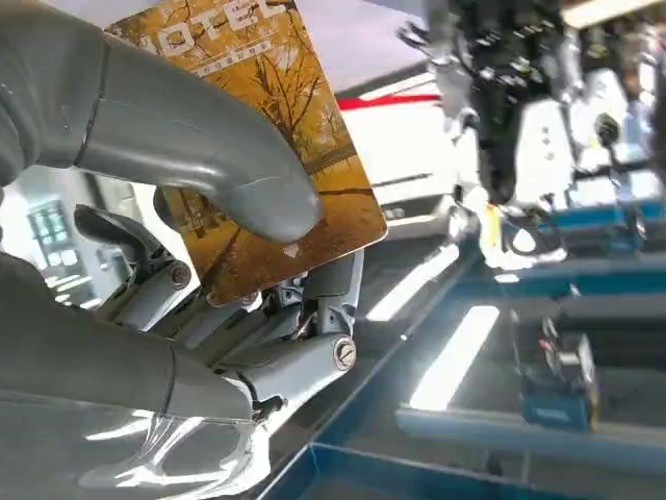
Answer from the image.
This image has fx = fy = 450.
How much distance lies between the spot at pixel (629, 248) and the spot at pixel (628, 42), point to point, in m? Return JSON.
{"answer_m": 1.71}
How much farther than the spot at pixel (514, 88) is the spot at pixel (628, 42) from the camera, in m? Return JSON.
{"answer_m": 1.98}
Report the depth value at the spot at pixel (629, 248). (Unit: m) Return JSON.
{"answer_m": 4.00}
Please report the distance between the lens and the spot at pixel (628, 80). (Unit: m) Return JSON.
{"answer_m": 3.90}
